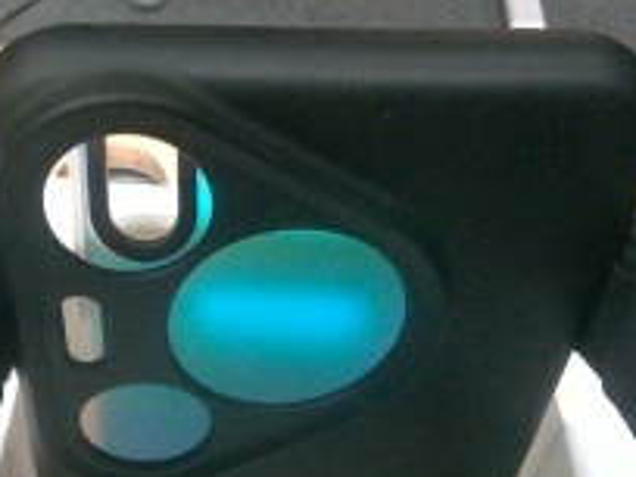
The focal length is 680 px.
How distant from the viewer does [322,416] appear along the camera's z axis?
0.091 m

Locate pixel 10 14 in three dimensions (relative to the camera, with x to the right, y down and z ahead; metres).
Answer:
(-0.615, -0.451, 1.266)

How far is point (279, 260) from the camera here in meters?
0.079

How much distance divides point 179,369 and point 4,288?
2.4 cm

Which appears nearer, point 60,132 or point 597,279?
point 60,132

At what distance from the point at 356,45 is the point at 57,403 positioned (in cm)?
5.8

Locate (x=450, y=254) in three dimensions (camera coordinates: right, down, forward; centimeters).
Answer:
(1.5, 0.2, 8.2)

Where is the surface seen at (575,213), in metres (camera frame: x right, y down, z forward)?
(0.029, -0.003, 0.082)

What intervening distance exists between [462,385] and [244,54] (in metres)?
0.052

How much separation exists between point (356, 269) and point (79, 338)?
0.113 ft

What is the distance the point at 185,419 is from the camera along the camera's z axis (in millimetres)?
89

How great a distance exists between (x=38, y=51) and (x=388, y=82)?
3.6cm

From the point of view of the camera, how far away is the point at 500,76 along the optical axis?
73 millimetres

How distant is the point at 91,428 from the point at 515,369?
5.6 cm

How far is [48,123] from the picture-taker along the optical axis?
0.217 feet

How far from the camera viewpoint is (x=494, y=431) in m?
0.098

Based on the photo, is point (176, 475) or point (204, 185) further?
point (176, 475)

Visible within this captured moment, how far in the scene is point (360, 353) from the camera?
8.8 centimetres

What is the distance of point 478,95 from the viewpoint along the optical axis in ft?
0.239

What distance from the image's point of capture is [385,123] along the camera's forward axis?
0.238ft

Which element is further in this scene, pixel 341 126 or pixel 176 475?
pixel 176 475
